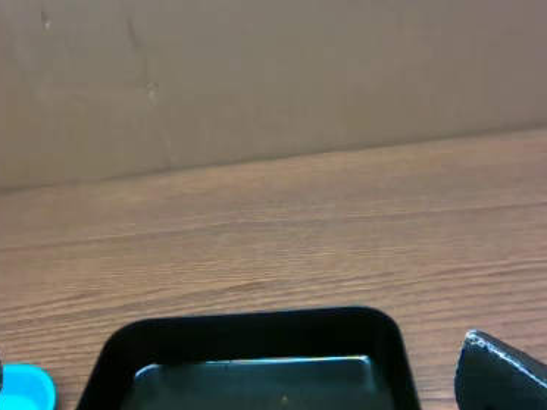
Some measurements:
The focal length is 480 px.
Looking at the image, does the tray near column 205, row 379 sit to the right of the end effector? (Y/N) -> N
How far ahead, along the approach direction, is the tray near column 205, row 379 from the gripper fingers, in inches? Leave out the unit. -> 6.5
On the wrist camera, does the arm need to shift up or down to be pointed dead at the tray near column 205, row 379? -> down
